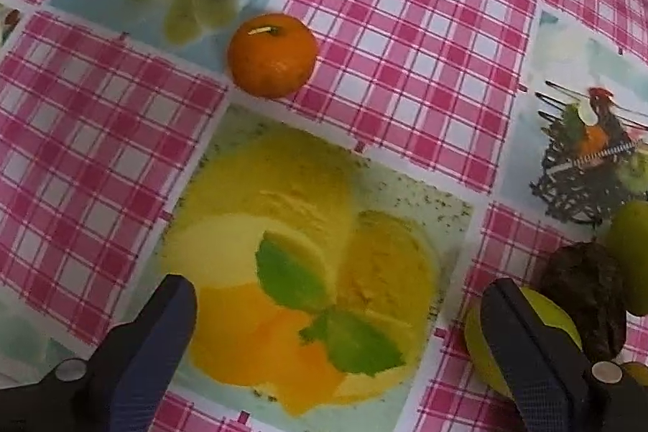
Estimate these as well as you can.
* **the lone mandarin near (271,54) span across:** 36 mm
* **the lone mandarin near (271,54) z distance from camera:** 165 mm
